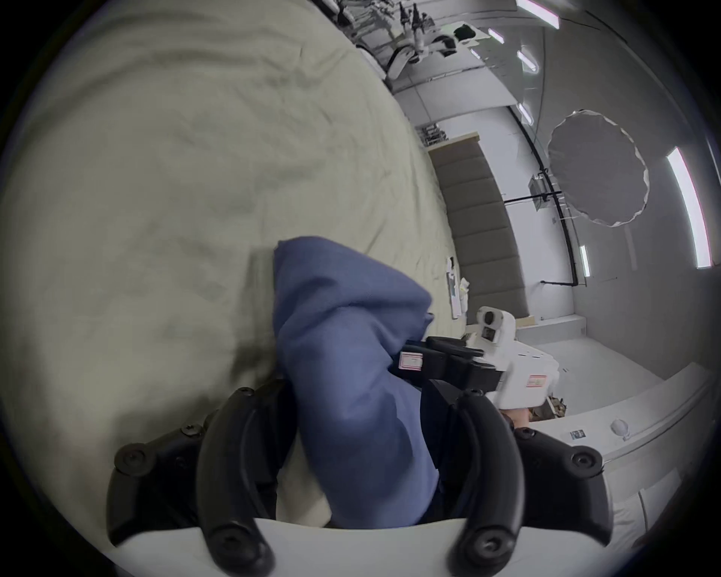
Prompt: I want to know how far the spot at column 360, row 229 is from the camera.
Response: The spot at column 360, row 229 appears at a camera distance of 0.201 meters.

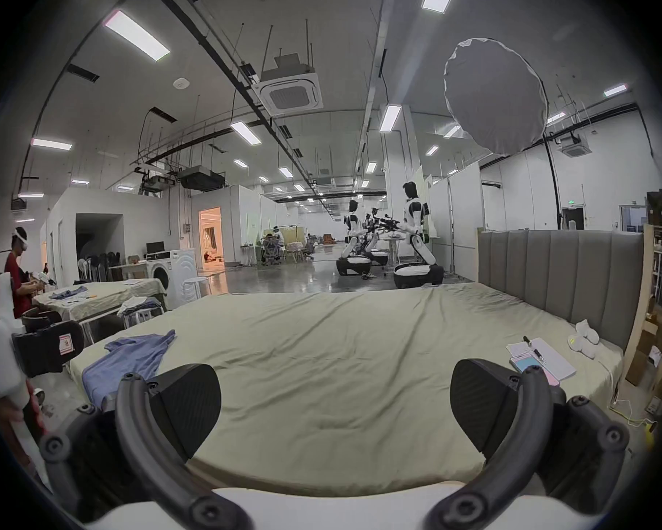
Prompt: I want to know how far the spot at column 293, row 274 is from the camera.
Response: The spot at column 293, row 274 appears at a camera distance of 5.381 meters.

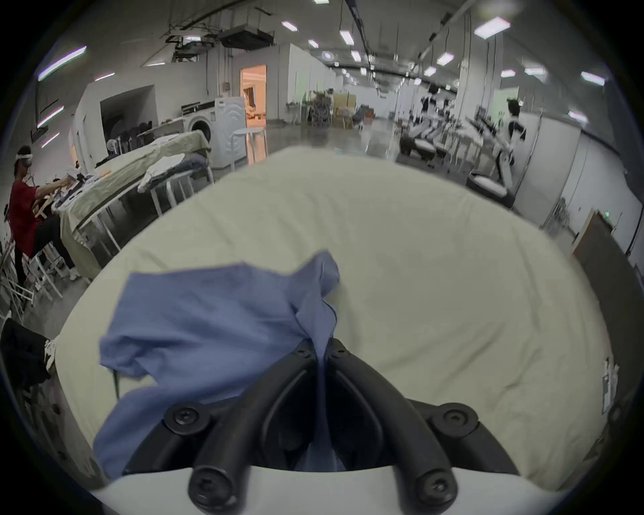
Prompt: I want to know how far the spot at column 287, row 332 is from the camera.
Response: The spot at column 287, row 332 appears at a camera distance of 0.163 meters.

